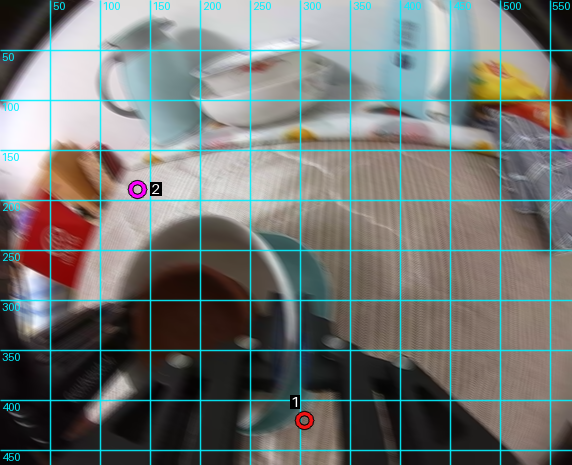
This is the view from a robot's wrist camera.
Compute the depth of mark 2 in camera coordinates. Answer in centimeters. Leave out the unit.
28.9
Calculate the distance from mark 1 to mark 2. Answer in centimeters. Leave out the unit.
38.0
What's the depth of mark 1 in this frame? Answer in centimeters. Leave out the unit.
12.5
